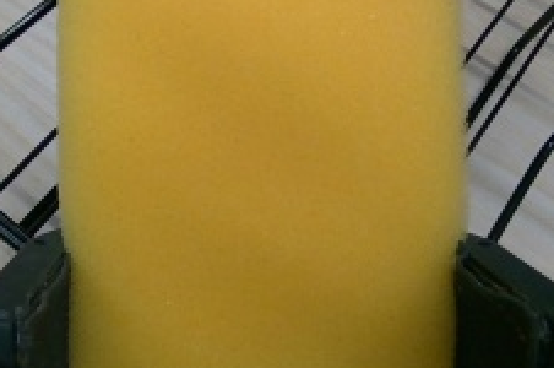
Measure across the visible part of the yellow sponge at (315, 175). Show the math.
True size ≈ 6.7 cm
Opposite edges: (62, 175), (462, 175)
Size in the image = 462 - 62 = 400 px
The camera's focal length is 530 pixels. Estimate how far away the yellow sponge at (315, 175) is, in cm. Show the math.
Distance = focal length × true size / size in the image = 530 × 6.7 / 400 = 8.9 cm
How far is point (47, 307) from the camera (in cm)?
7.8
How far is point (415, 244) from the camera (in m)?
0.089
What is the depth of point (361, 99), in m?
0.087
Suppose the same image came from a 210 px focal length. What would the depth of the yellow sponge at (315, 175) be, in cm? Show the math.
Distance = focal length × true size / size in the image = 210 × 6.7 / 400 = 3.5 cm
